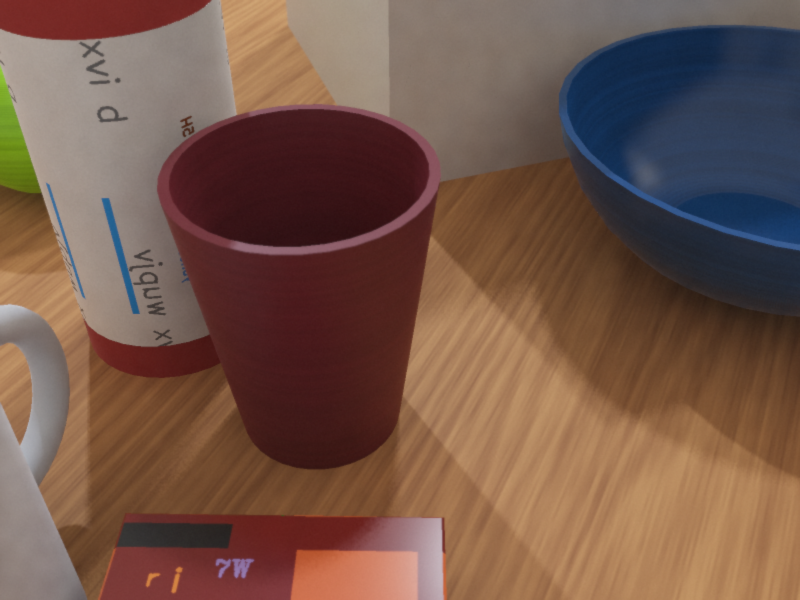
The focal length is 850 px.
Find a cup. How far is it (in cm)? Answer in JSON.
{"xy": [315, 304], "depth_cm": 21.0}
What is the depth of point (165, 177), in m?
0.22
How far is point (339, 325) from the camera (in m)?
0.22
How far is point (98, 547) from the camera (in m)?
0.24
